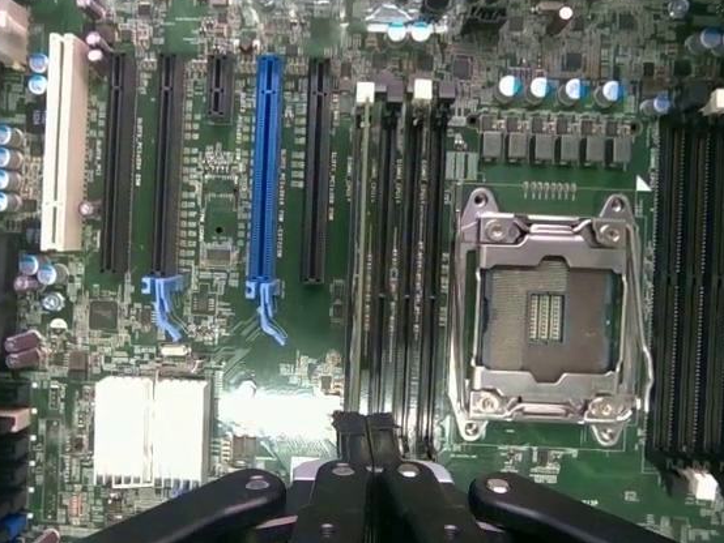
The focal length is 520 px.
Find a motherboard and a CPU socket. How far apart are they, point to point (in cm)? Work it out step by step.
Motherboard: at (399, 183), depth ≈ 21.1 cm
CPU socket: at (546, 323), depth ≈ 20.9 cm
Difference in the image plane ≈ 8.3 cm
Depth difference = 21.1 - 20.9 = 0.2 cm
Straight-line distance = sqrt(difference in the image plane^2 + depth difference^2) = sqrt(8.3^2 + 0.2^2) = 8.3 cm
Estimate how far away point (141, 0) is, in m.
0.21
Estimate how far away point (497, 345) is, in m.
0.21
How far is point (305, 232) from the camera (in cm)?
21.0
